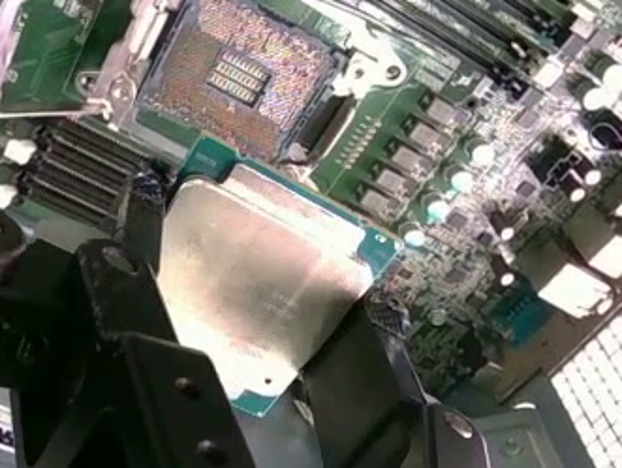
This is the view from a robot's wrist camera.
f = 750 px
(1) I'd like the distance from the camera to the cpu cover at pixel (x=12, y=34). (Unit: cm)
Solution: ~20.6 cm.
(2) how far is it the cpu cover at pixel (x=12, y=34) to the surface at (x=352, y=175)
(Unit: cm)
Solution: ~14.0 cm.
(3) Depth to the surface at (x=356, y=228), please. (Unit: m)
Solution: ~0.152 m.
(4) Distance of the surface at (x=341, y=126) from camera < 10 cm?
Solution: No.
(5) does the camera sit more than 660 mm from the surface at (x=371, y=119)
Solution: No.
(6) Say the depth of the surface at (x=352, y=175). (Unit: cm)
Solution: ~29.8 cm.
